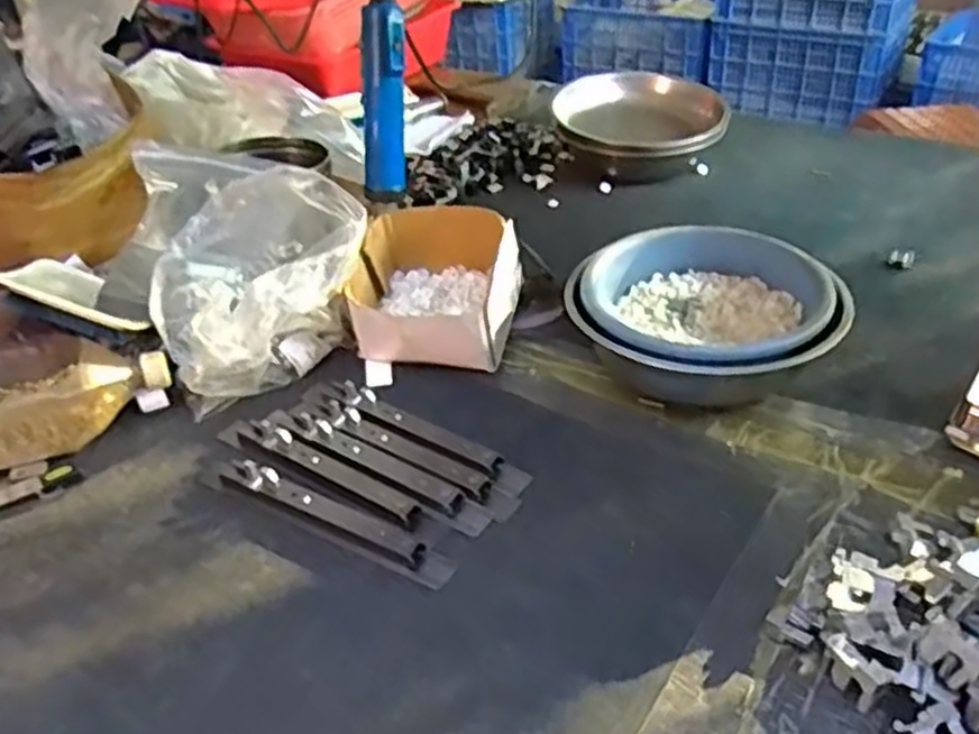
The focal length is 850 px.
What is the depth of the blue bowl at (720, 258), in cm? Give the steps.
Endpoints: (579, 294), (837, 294)
Real size: about 21.7 cm
Apparent size = 837 - 579 = 258 px
Depth = focal length * real size / apparent size = 850 * 21.7 / 258 = 71.5 cm
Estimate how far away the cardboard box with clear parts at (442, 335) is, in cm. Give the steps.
Endpoints: (343, 288), (519, 288)
Real size: about 15.9 cm
Apparent size = 519 - 343 = 176 px
Depth = focal length * real size / apparent size = 850 * 15.9 / 176 = 76.8 cm
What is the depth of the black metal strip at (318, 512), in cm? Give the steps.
Endpoints: (216, 466), (452, 576)
Real size: about 18.0 cm
Apparent size = sqrt((452 - 216)^2 + (576 - 466)^2) = 260 px
Depth = focal length * real size / apparent size = 850 * 18.0 / 260 = 58.8 cm
